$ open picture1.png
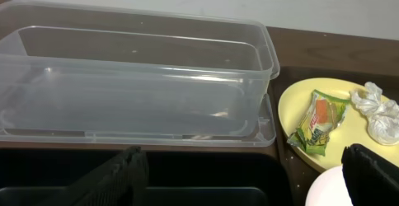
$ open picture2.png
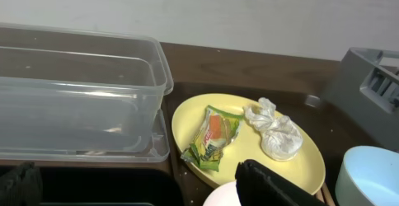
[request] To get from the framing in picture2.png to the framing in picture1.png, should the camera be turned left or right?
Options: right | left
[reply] left
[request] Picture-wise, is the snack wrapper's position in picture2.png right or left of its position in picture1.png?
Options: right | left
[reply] left
